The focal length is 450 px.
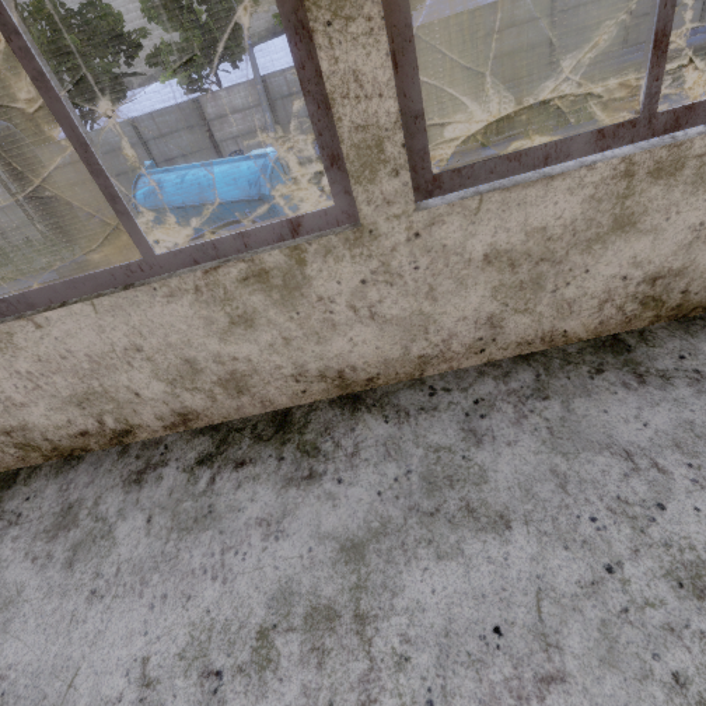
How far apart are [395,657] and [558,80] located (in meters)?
20.1

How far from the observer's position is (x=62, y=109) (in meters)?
1.37

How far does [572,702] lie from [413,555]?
561 mm

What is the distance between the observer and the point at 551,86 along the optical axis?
16647 millimetres

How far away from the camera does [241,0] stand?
848 inches

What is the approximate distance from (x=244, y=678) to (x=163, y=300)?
1.34m

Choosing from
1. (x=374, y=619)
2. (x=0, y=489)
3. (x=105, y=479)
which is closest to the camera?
(x=374, y=619)

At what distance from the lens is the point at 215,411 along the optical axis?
219cm

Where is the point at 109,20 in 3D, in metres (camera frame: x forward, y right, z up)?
(20.85, -10.98, 14.99)

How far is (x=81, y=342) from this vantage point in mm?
1882

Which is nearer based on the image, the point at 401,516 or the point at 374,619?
the point at 374,619

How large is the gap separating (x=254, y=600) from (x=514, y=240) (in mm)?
1601

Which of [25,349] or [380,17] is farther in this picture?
[25,349]

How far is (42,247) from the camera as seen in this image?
20923 millimetres

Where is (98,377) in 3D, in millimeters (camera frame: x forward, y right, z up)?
(2007, -1135, -114)

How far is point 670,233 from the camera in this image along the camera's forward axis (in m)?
1.72

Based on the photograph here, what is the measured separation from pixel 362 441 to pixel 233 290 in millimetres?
822

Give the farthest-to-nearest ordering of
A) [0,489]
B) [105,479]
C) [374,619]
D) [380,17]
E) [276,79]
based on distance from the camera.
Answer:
[276,79], [0,489], [105,479], [374,619], [380,17]

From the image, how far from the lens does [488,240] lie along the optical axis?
5.56 feet

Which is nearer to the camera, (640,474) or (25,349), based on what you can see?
(640,474)

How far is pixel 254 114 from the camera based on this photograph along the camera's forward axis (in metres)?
19.4

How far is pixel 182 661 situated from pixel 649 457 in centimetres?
171

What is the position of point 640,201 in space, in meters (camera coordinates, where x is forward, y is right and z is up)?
(1.63, 1.04, 0.55)
